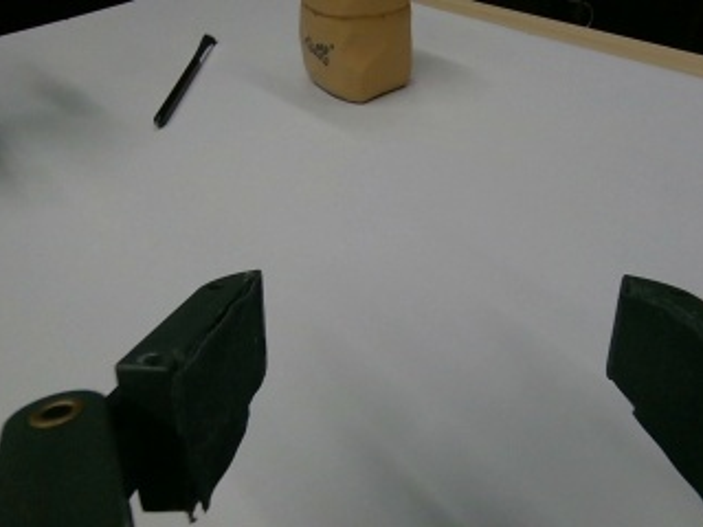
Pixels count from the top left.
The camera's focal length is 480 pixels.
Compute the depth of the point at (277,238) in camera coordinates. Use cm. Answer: 24.7 cm, roughly.
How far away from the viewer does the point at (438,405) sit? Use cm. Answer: Maybe 17.2 cm.
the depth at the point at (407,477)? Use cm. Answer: Around 15.6 cm.
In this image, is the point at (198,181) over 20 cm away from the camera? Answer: Yep
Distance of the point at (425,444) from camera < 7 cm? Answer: Nope
